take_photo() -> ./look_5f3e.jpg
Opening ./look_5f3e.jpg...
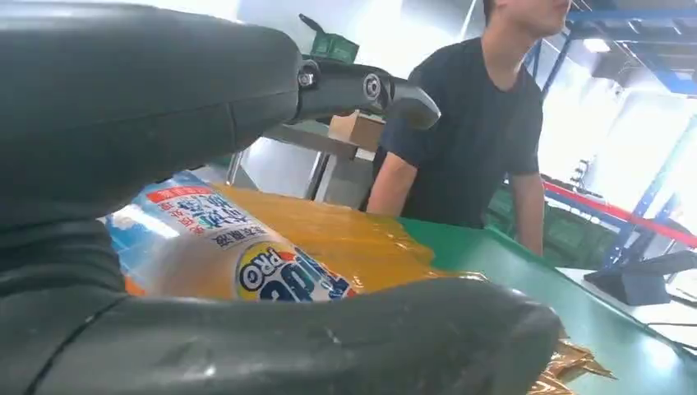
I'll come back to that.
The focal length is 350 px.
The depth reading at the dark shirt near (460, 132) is 434 millimetres.
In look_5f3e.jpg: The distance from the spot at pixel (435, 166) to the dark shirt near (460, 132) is 51 millimetres.
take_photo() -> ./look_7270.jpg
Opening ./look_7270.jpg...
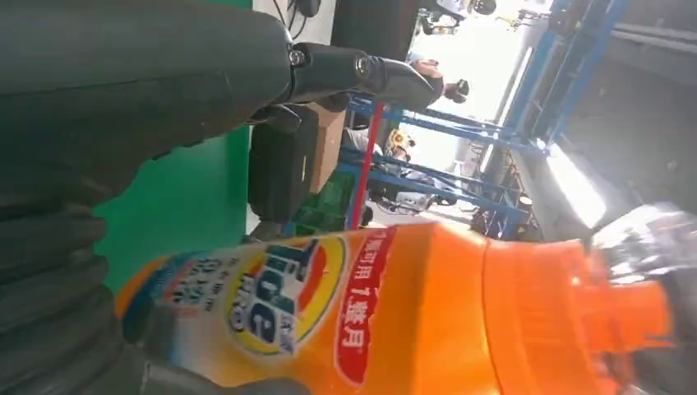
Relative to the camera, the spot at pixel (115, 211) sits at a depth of 463 millimetres.
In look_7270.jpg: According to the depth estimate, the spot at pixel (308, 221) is 3232 millimetres from the camera.
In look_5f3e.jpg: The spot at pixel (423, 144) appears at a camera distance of 433 millimetres.
